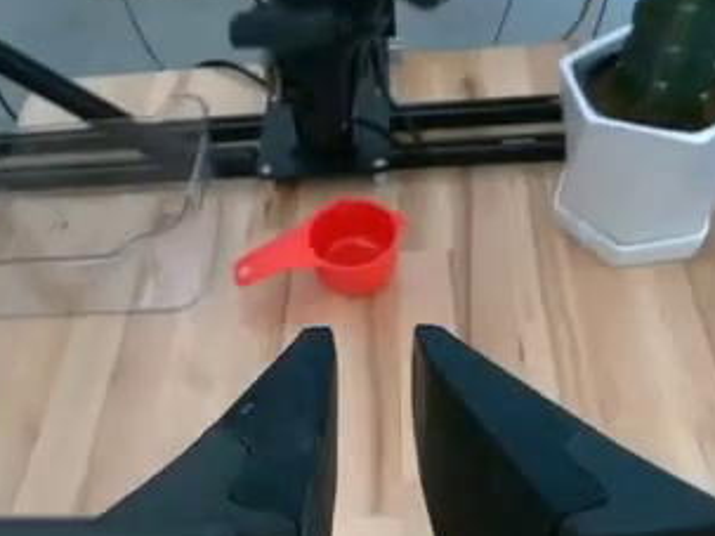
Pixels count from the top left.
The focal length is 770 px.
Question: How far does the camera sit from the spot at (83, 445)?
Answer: Approximately 57.4 centimetres.

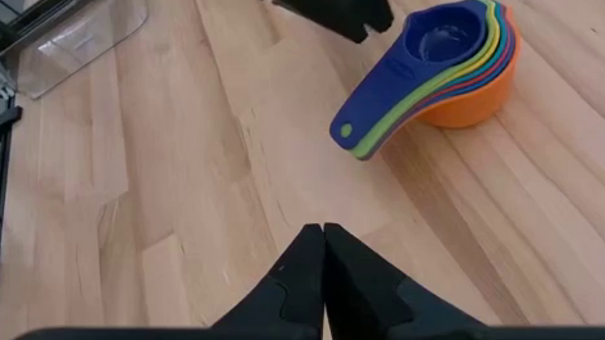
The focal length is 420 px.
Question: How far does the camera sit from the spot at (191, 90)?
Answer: Approximately 47.8 centimetres.

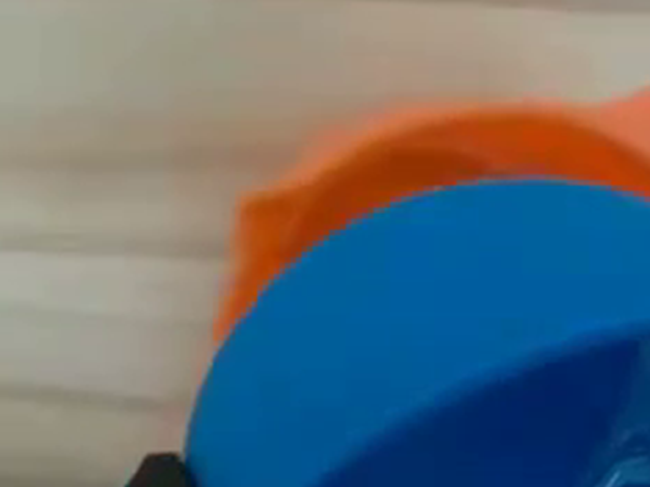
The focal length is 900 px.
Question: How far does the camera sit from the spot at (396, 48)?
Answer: Approximately 19.5 centimetres.

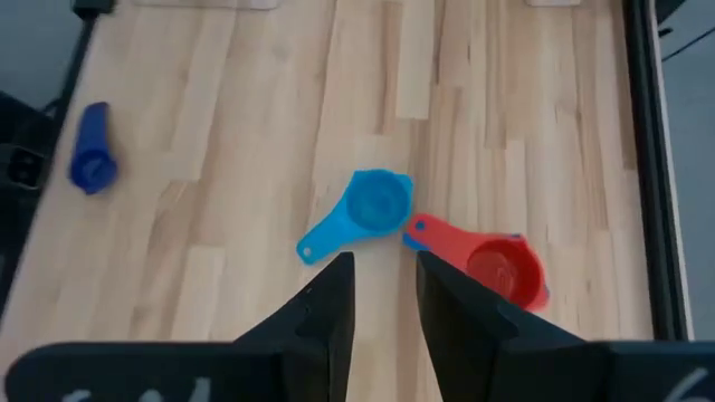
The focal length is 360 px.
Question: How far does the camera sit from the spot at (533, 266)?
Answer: Approximately 35.2 centimetres.

